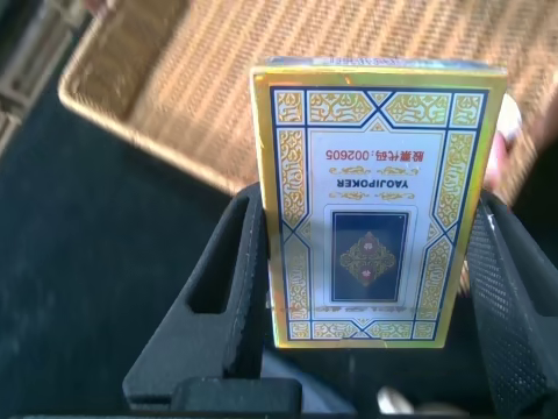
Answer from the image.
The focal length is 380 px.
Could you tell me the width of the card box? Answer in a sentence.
For the card box, the width is 66 mm.
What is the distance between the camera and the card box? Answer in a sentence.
By my estimate, the card box is 118 mm from the camera.
